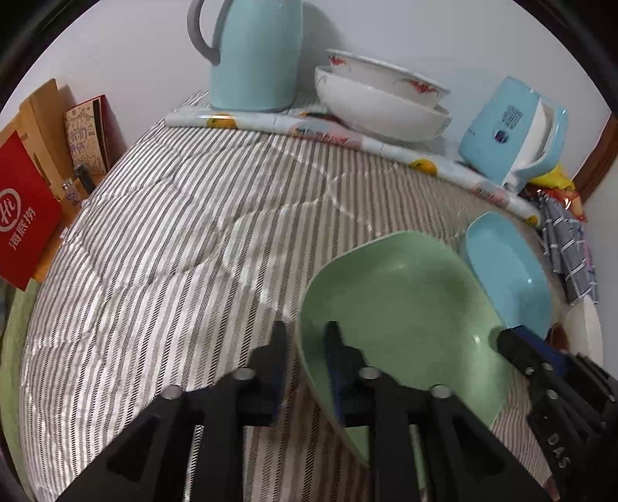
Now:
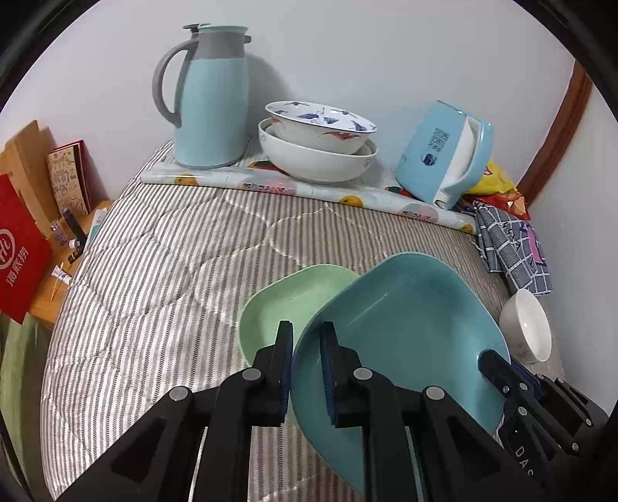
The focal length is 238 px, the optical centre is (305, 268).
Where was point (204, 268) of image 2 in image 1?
[239, 225]
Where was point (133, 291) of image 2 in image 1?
[135, 251]
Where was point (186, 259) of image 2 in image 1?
[215, 211]
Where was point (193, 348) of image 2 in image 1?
[215, 341]
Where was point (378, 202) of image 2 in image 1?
[453, 173]
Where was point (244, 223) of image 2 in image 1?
[297, 173]
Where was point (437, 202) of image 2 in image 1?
[506, 185]
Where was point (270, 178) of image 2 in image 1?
[329, 126]
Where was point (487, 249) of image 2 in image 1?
[551, 246]
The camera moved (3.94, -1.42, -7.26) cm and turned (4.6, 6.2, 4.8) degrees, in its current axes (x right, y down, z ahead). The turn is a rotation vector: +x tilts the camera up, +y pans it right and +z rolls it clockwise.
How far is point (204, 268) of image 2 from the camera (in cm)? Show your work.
Match in image 1: (239, 225)
Lens distortion: too large to triangulate
Depth ≈ 24.3 cm
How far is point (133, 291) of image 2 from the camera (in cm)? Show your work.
Match in image 1: (135, 251)
Lens distortion: too large to triangulate
Depth ≈ 20.7 cm
